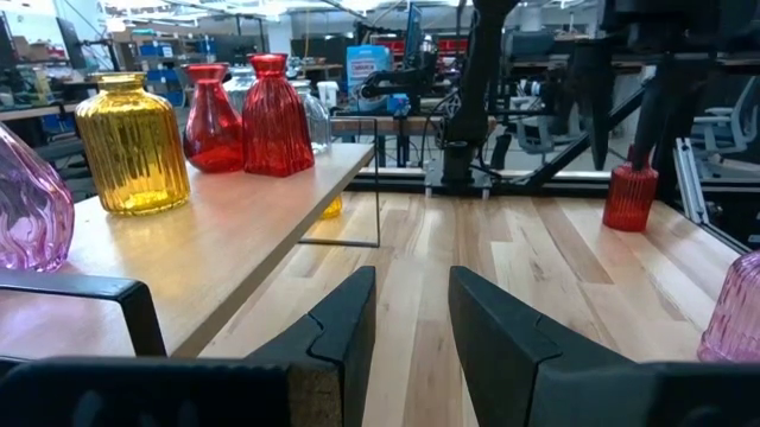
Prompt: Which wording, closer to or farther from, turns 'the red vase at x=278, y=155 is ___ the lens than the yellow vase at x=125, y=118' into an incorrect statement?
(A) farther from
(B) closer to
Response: B

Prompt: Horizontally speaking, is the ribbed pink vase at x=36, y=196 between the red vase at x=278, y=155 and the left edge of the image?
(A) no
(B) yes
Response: B

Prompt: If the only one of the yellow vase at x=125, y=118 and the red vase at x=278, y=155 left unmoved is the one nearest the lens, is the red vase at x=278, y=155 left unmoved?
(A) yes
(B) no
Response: B

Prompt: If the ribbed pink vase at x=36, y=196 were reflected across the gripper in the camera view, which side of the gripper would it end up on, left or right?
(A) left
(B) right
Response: B

